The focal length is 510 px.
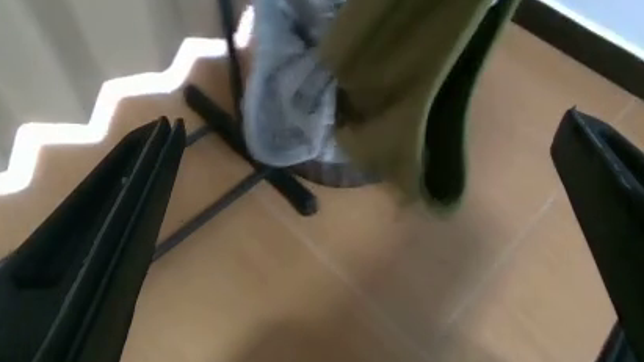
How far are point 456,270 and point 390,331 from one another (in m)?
0.168

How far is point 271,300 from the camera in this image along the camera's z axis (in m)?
0.862

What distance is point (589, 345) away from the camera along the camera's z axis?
0.855 metres

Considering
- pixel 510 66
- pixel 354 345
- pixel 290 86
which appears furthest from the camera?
pixel 510 66

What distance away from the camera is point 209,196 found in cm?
95.3

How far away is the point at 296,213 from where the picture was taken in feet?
3.082

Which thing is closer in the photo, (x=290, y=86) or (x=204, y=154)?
(x=290, y=86)

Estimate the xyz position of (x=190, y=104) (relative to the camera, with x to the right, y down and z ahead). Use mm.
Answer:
(-272, -159, 1050)

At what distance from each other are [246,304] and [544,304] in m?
0.508

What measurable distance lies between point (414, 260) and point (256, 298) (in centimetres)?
28.1

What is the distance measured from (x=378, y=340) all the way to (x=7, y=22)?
29.93 inches

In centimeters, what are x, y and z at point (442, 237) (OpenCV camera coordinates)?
(21.8, 10.2, 94.7)

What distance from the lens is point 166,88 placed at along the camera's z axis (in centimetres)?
108.5

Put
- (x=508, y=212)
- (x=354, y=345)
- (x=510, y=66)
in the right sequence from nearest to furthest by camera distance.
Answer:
(x=354, y=345) → (x=508, y=212) → (x=510, y=66)

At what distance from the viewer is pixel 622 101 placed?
1154 mm

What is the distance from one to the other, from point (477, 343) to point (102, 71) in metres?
0.841

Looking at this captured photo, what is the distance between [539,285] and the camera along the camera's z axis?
35.91 inches

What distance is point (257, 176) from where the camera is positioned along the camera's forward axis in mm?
966

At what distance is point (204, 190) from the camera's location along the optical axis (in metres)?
0.961

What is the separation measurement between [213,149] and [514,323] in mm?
626

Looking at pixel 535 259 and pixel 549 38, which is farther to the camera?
pixel 549 38

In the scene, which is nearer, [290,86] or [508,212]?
[290,86]

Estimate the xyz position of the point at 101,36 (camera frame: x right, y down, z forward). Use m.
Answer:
(-0.406, -0.265, 0.930)
